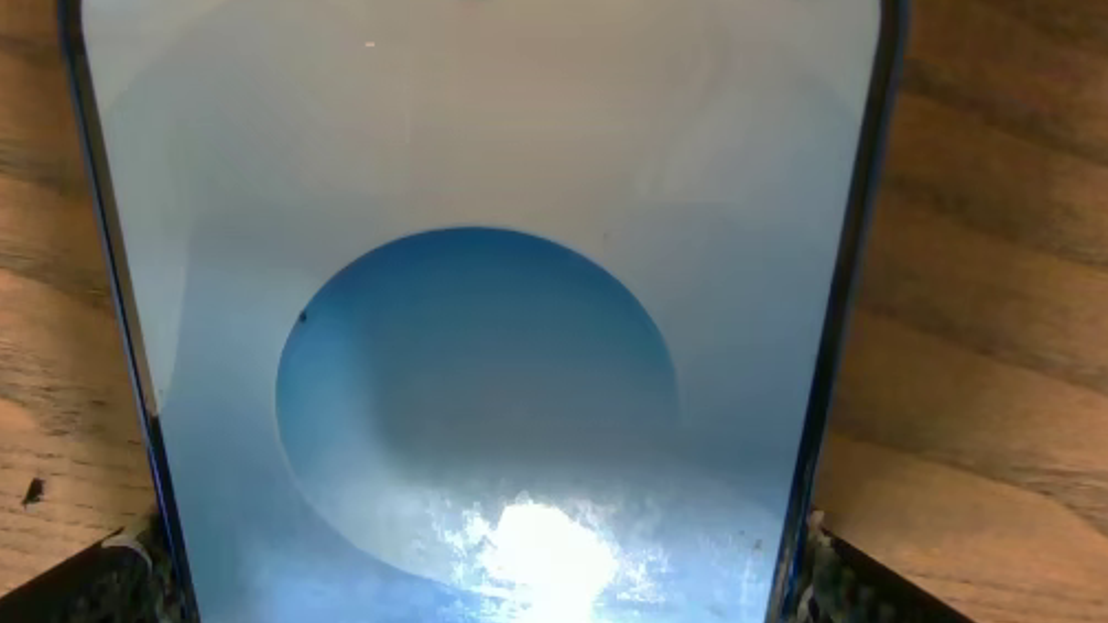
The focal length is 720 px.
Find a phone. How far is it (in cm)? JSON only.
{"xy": [483, 144], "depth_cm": 7.0}
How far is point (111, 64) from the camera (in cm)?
6.9
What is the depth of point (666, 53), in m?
0.066
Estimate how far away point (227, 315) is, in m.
0.077
